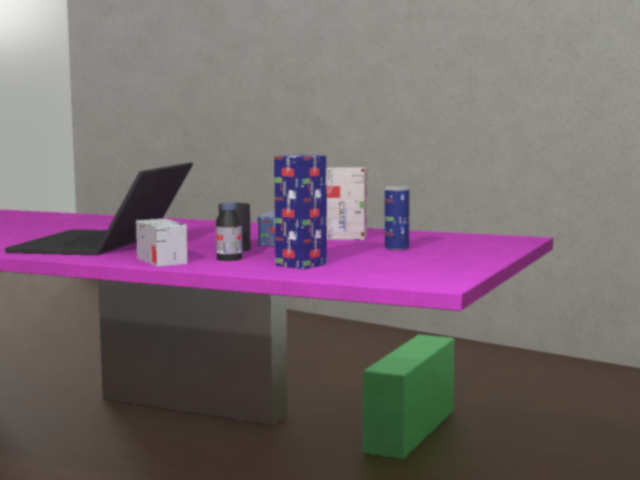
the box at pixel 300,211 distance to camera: 1.78 metres
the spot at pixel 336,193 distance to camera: 2.18 metres
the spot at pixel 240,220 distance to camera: 1.90 metres
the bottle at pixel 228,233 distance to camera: 1.89 metres
